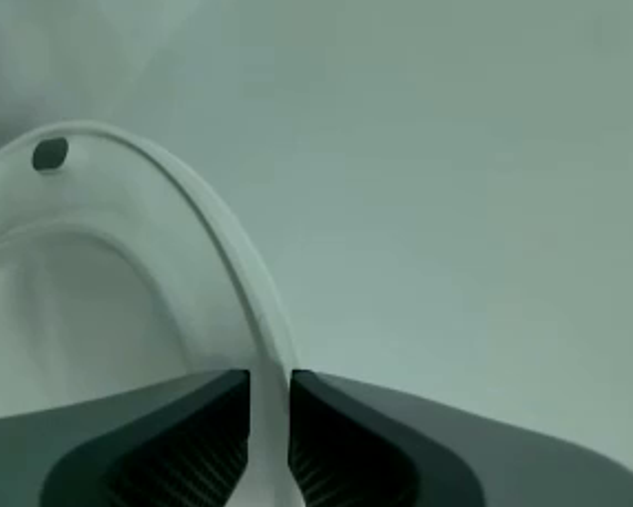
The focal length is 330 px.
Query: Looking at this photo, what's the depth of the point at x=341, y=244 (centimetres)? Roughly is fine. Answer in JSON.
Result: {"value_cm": 26}
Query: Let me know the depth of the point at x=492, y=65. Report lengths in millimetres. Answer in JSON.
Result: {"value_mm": 265}
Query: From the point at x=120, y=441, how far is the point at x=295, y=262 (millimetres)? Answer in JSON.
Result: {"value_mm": 205}
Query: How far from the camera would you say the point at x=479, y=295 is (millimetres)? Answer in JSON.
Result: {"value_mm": 256}
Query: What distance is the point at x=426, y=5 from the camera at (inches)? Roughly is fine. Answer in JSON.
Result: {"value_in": 11}
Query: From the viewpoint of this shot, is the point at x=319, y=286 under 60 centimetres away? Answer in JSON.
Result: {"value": true}
